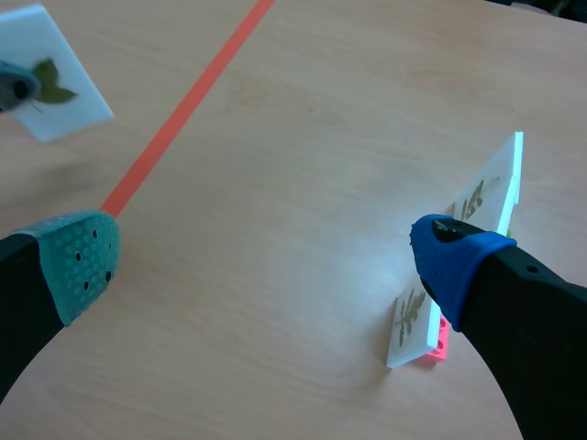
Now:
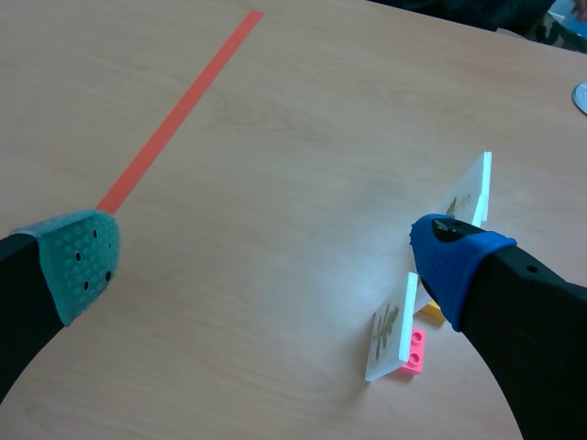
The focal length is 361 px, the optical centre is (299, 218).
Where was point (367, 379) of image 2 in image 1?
[389, 365]
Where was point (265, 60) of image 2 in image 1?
[281, 40]
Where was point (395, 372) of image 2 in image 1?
[420, 359]
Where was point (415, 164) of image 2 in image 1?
[437, 147]
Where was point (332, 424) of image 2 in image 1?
[353, 411]
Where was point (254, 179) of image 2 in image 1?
[271, 162]
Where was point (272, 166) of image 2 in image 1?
[290, 149]
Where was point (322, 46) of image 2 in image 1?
[340, 26]
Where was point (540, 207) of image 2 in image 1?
[570, 191]
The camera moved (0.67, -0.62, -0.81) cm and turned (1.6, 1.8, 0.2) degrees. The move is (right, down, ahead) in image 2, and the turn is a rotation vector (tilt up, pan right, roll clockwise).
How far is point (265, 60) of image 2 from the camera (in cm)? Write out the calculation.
Match in image 1: (281, 40)
Lens distortion: small
Corrected for the turn = (281, 40) rotated by (-1.6, -1.8, -0.2) degrees = (269, 52)
Shift in y = 52 − 60 = -8 px, too small to triangulate
Depth ≈ 46.5 cm
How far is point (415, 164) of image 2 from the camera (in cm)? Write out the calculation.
Match in image 1: (437, 147)
Lens distortion: small
Corrected for the turn = (437, 147) rotated by (-1.6, -1.8, -0.2) degrees = (423, 158)
Shift in x = 423 − 415 = 8 px, too small to triangulate
Depth ≈ 39.0 cm
